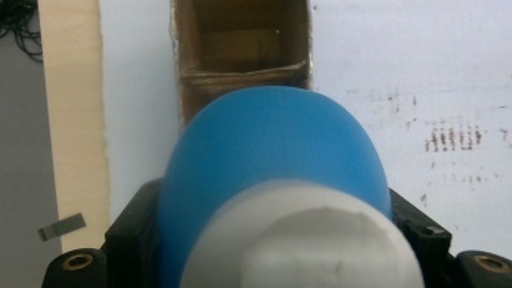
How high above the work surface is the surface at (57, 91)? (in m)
Its height is 0.000 m.
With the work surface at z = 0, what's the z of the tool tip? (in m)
The drop is 0.320 m.
